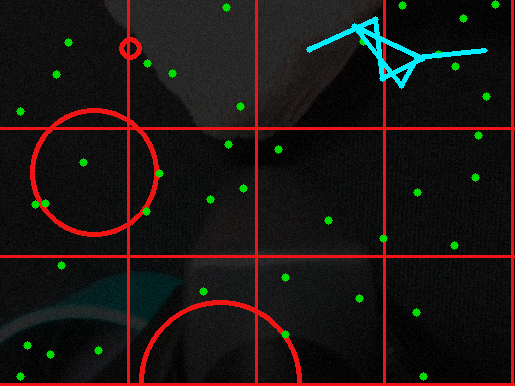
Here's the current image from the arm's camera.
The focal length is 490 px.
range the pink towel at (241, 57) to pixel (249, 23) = 1 centimetre
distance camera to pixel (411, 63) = 21 centimetres
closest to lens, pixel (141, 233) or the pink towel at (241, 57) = The pink towel at (241, 57)
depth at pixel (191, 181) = 22 centimetres
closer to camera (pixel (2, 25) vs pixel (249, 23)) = Pixel (249, 23)
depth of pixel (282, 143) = 22 centimetres
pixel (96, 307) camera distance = 16 centimetres
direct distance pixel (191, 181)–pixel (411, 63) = 11 centimetres
